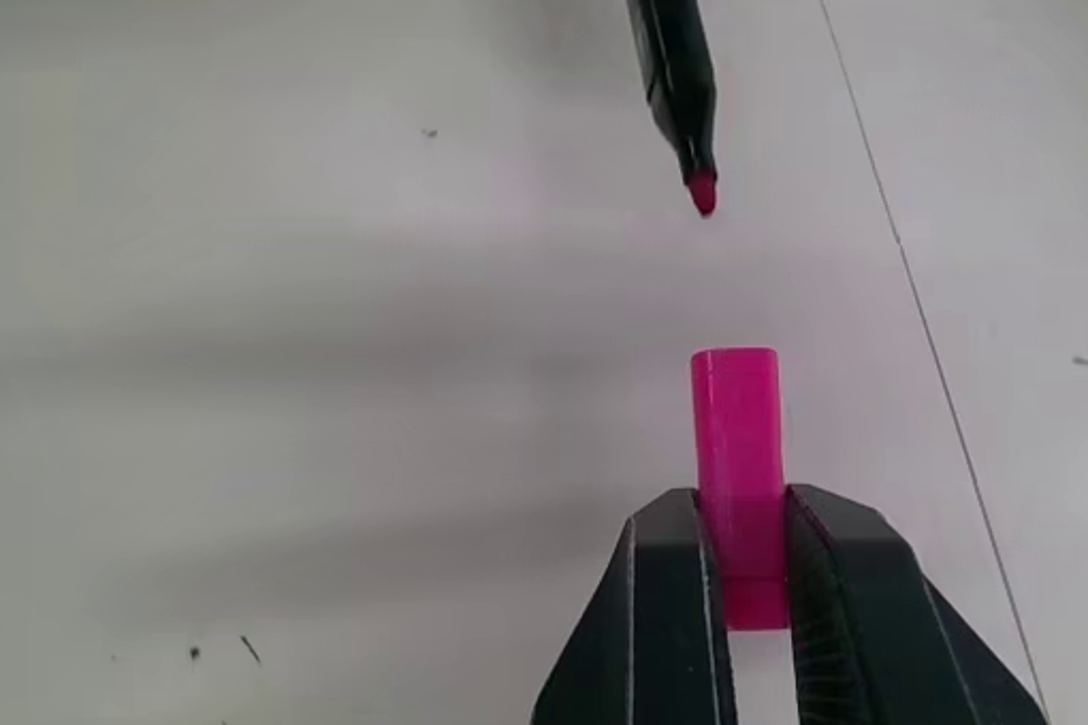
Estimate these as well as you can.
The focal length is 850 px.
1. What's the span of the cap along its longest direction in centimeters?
Approximately 3.3 centimetres
